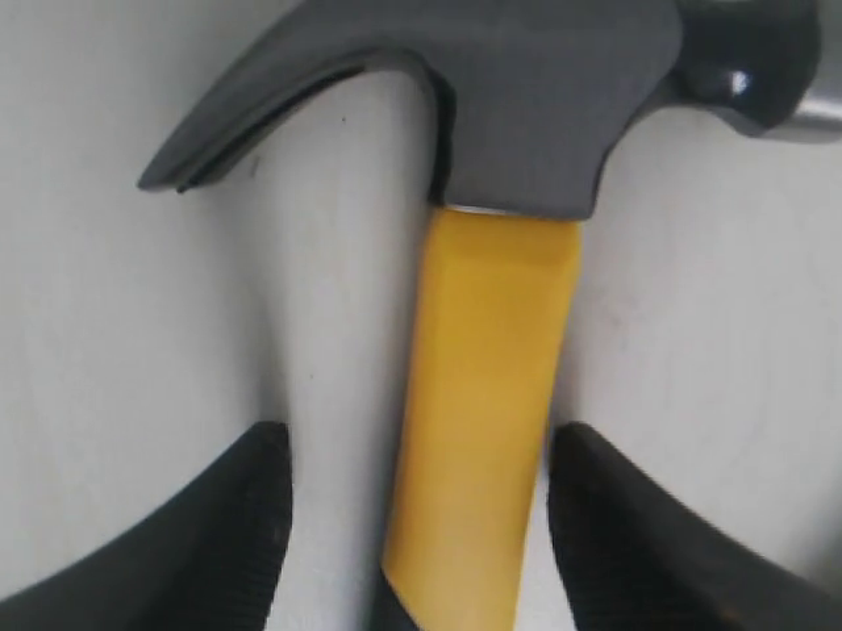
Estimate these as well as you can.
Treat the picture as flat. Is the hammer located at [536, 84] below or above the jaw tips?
above
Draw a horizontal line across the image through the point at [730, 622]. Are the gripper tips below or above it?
above
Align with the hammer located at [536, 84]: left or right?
right
